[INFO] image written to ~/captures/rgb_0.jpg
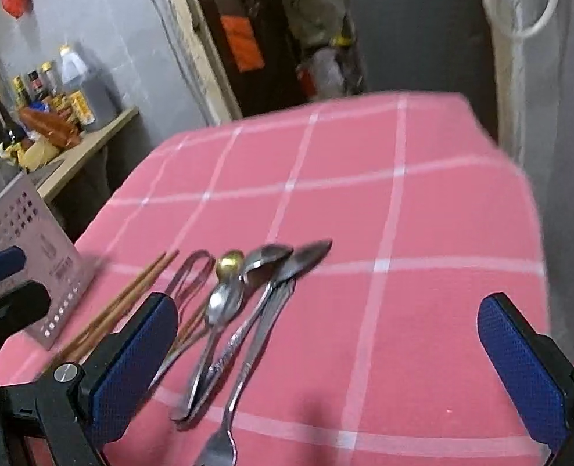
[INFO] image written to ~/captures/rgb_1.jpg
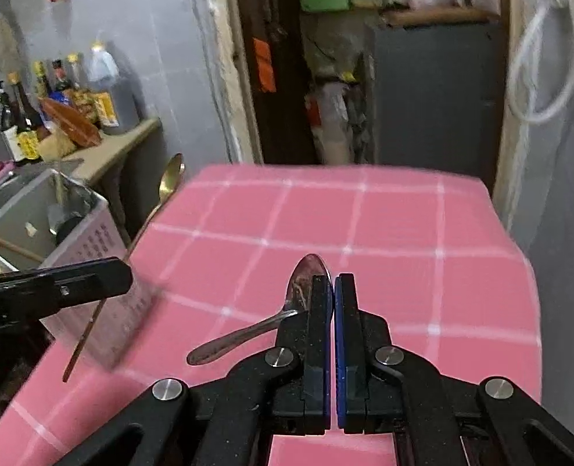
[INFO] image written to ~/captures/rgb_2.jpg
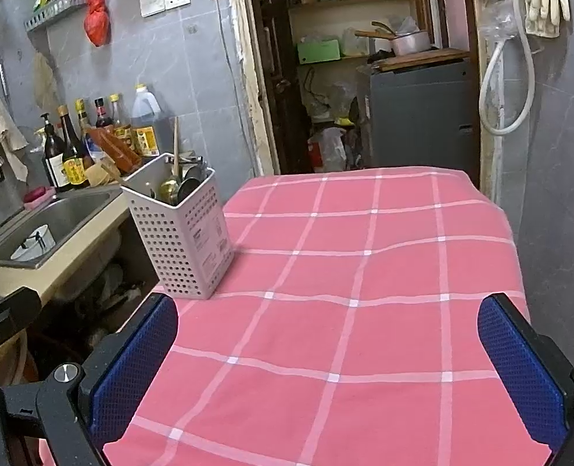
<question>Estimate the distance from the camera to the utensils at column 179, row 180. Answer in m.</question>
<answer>~0.47 meters</answer>
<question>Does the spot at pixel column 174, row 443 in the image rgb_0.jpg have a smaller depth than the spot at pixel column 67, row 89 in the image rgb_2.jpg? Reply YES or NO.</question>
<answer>YES</answer>
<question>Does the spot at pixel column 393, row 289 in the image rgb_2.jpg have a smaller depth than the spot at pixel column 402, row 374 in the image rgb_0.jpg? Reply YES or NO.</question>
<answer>NO</answer>
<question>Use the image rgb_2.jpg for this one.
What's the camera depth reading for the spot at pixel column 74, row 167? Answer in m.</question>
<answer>~0.97 meters</answer>
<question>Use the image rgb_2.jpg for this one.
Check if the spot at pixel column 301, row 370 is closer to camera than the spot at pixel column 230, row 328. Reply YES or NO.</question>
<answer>YES</answer>
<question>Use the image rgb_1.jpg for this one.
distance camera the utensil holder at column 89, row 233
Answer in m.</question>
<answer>~0.29 meters</answer>
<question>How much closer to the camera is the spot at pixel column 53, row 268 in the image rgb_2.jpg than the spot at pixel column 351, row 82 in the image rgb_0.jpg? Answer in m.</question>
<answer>1.05 meters</answer>
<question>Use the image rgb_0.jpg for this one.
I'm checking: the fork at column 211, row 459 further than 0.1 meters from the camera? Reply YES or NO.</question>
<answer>YES</answer>
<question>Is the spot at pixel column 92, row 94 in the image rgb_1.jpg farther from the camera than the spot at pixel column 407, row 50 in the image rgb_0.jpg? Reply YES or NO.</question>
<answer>NO</answer>
